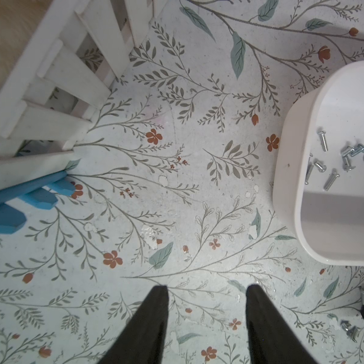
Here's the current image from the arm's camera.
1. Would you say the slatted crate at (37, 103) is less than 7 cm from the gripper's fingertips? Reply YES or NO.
NO.
